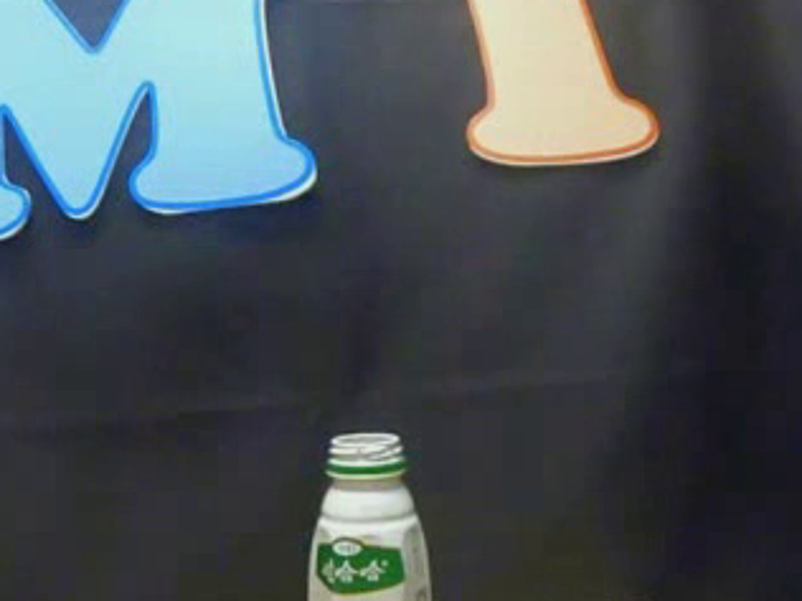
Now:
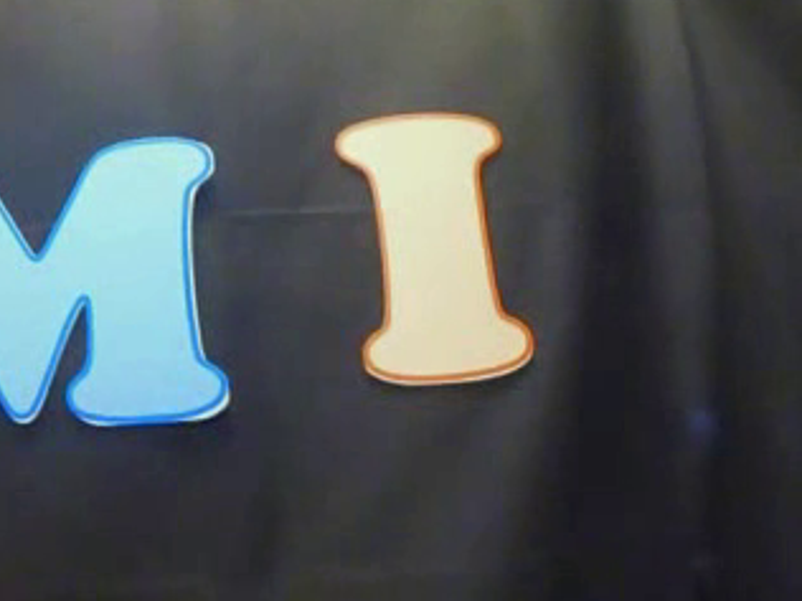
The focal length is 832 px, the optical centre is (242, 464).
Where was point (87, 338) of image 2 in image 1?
[152, 124]
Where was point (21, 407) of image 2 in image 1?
[78, 201]
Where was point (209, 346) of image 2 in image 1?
[290, 122]
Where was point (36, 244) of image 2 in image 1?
[94, 39]
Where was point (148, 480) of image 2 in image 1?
[224, 278]
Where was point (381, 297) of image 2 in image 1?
[482, 78]
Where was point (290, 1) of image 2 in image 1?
out of view
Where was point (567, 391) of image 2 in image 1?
[701, 181]
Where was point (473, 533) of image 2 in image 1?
[609, 344]
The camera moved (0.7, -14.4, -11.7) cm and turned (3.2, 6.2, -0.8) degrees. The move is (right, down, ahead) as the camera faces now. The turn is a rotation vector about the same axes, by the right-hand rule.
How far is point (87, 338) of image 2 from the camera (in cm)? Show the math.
Match in image 1: (152, 124)
Lens distortion: too large to triangulate
Depth by eye ~ 73.7 cm
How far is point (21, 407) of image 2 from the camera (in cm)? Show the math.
Match in image 1: (78, 201)
Lens distortion: too large to triangulate
Depth by eye ~ 74.0 cm
